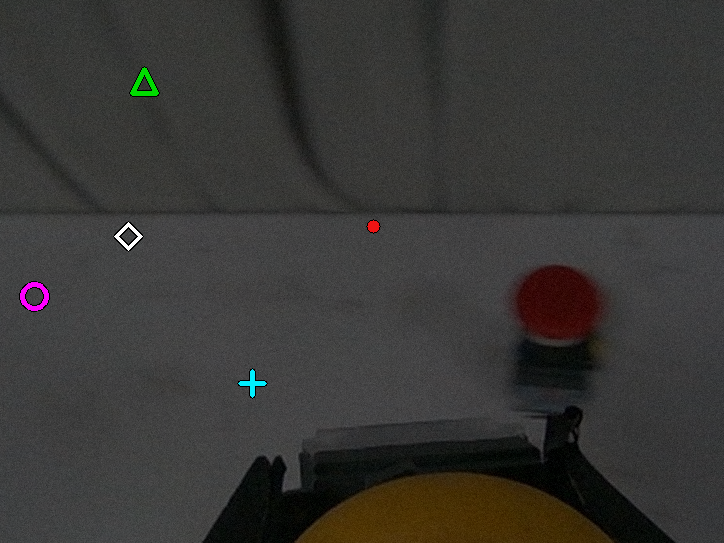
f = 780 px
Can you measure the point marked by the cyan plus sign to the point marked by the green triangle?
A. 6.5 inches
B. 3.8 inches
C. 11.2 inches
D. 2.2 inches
A. 6.5 inches
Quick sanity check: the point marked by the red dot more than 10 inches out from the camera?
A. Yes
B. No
A. Yes
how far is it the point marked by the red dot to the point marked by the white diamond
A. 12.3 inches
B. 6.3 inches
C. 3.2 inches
B. 6.3 inches
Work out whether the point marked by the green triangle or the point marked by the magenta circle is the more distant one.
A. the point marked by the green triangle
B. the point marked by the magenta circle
B. the point marked by the magenta circle
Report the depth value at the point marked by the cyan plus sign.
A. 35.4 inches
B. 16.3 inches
B. 16.3 inches
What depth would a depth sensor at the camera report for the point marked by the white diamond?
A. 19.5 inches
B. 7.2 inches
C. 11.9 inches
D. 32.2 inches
A. 19.5 inches
